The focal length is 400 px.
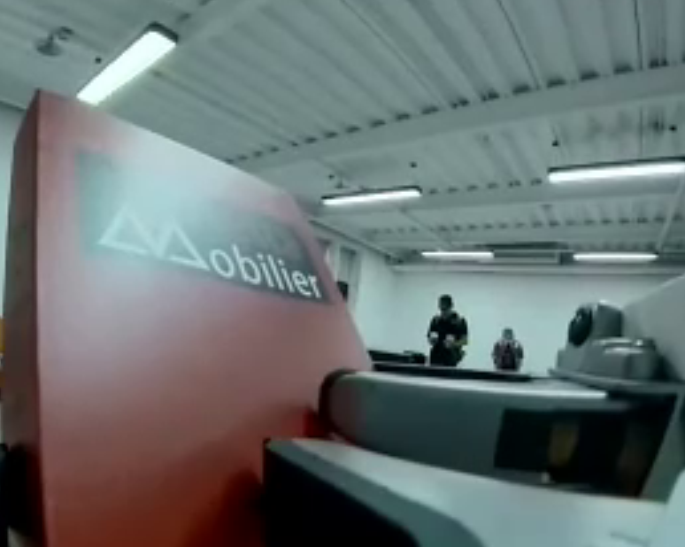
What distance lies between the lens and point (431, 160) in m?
4.388

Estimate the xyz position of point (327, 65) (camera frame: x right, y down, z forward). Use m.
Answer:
(-0.014, -1.461, 2.777)

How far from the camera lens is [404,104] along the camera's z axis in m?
3.295

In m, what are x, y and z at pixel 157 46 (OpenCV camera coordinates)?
(-0.911, -1.287, 1.878)

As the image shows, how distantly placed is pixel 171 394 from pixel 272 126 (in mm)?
3986

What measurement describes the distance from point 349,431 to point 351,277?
6.884 m

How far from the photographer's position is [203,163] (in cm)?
13.7

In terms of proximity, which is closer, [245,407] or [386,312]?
[245,407]

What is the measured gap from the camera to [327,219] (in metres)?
6.436

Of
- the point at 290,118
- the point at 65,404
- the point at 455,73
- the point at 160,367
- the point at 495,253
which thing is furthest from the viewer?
the point at 495,253

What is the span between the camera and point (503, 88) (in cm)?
299.9

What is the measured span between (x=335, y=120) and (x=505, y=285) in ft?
15.074

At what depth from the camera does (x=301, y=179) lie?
17.096 ft

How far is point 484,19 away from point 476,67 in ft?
1.590

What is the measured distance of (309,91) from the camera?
123.40 inches

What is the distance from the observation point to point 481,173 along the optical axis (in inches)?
182.17

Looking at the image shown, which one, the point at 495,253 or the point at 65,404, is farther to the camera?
the point at 495,253
